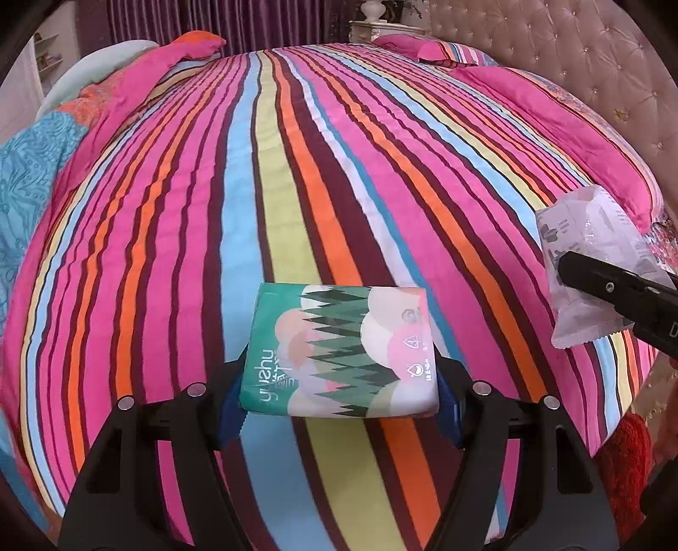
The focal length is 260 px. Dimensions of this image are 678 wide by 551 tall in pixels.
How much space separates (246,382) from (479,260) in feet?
0.59

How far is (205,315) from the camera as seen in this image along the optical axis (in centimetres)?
15.4

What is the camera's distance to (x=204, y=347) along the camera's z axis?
142 mm

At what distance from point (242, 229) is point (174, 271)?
6.4cm

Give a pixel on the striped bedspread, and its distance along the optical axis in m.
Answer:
(271, 203), 0.211 m

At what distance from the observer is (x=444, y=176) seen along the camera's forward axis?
0.24m

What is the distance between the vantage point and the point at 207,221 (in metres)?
0.20

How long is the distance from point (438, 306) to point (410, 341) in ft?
0.27

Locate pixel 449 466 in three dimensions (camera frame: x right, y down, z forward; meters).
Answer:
(0.062, 0.106, 0.107)

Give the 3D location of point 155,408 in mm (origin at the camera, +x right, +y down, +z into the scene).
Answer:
(-63, 46, 64)

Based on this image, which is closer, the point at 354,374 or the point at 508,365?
the point at 354,374

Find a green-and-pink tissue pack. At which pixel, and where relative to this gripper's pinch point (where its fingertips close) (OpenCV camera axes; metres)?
(341,352), offset (0.001, -0.008, -0.043)

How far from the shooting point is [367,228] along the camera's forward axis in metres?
0.20

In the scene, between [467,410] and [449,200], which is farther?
[449,200]

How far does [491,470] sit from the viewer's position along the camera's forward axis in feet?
0.13

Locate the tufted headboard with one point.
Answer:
(571,55)

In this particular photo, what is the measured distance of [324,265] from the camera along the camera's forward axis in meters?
0.18

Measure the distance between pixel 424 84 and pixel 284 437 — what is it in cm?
66.6

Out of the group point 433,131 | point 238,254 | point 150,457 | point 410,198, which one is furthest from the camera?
point 433,131

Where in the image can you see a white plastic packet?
[590,227]

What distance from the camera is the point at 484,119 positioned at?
0.38m
